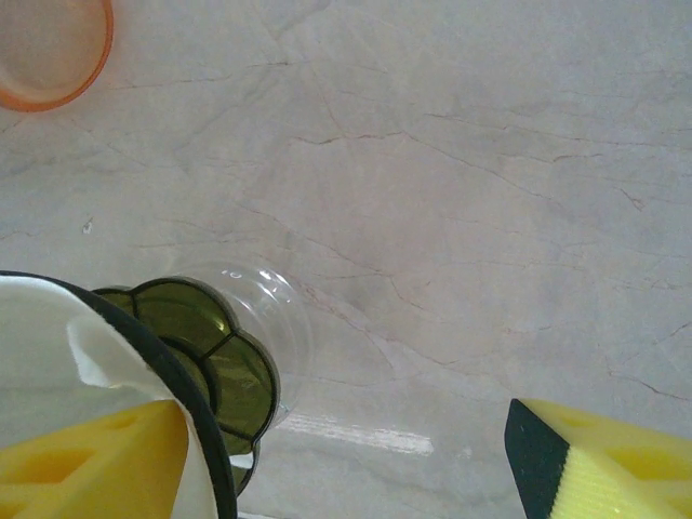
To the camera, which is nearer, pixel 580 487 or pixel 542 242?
pixel 580 487

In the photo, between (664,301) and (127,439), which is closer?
(127,439)

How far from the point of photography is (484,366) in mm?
255

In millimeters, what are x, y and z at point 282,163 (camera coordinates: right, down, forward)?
(-35, -59, 259)

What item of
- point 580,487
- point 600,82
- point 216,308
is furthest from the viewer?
point 600,82

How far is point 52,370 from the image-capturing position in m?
0.094

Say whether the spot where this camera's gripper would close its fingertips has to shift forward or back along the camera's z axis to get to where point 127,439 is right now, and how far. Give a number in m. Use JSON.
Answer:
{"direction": "back", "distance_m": 0.021}

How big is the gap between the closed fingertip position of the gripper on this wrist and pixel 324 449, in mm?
187

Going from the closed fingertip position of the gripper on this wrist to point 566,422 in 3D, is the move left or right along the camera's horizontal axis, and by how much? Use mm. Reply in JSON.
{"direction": "right", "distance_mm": 40}

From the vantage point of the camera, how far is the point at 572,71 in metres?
0.250

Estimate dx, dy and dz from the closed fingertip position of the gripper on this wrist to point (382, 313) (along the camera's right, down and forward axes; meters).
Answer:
(0.023, -0.004, 0.165)

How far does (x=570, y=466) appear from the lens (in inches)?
2.71

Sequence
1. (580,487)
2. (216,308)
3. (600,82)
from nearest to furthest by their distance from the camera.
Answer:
(580,487), (216,308), (600,82)

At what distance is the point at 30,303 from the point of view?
85 millimetres

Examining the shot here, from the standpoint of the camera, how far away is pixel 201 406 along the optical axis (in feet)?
0.263

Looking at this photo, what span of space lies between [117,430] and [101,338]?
0.018 meters

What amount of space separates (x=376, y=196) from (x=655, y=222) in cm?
16.6

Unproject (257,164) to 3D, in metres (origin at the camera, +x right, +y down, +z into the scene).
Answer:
(-0.051, -0.059, 0.260)

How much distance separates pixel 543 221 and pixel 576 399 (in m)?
0.109

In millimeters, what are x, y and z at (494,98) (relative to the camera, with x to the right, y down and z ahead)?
(92, -97, 252)

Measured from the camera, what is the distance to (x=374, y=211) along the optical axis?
0.257 meters

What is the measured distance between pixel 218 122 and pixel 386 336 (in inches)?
6.55

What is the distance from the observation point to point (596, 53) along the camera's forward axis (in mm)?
249

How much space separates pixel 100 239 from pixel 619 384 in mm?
330

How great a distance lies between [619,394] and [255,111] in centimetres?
27.7

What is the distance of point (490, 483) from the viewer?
256mm

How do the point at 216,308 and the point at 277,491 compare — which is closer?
the point at 216,308
